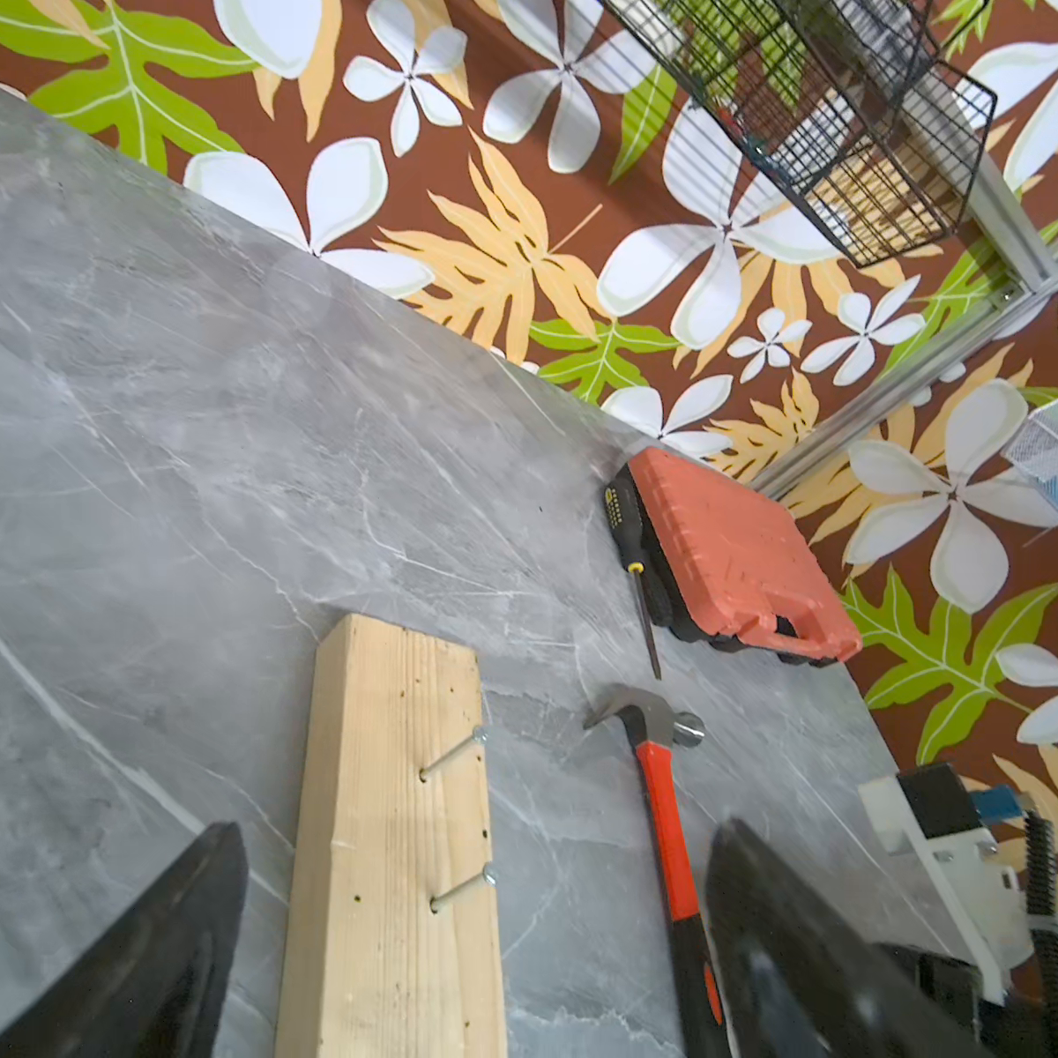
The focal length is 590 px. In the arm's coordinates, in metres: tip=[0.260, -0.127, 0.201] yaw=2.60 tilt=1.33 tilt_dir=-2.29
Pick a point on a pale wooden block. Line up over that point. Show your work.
Pale wooden block: at (391, 972)
Spot straight below the gripper: (153, 1028)
Gap right in the picture ≈ 0.069 m
Gap up in the picture ≈ 0.016 m
Picture right, in the arm's axes = (cos(yaw), sin(yaw)) = (cos(2.60), sin(2.60)) = (-0.857, 0.516)
Picture up, in the arm's axes = (-sin(yaw), cos(yaw)) = (-0.516, -0.857)
Move = gap right * picture right + gap up * picture up = 0.069 * (-0.857, 0.516) + 0.016 * (-0.516, -0.857) = (-0.067, 0.022) m
New position = tip + move = (0.260, -0.127) + (-0.067, 0.022) = (0.193, -0.105) m
Length of the move = sqrt((-0.067)^2 + 0.022^2) = 0.071 m
Lined up before the move (within 0.02 m)? 0.071 >= 0.02, so no
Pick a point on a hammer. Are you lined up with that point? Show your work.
Hammer: at (656, 729)
Spot straight below the gripper: (153, 1028)
Gap right in the picture ≈ 0.278 m
Gap up in the picture ≈ 0.176 m
Picture right, in the arm's axes = (cos(yaw), sin(yaw)) = (cos(2.60), sin(2.60)) = (-0.857, 0.516)
Picture up, in the arm's axes = (-sin(yaw), cos(yaw)) = (-0.516, -0.857)
Move = gap right * picture right + gap up * picture up = 0.278 * (-0.857, 0.516) + 0.176 * (-0.516, -0.857) = (-0.329, -0.007) m
New position = tip + move = (0.260, -0.127) + (-0.329, -0.007) = (-0.069, -0.134) m
Length of the move = sqrt((-0.329)^2 + (-0.007)^2) = 0.329 m
Lined up (within 0.02 m)? 0.329 >= 0.02, so no
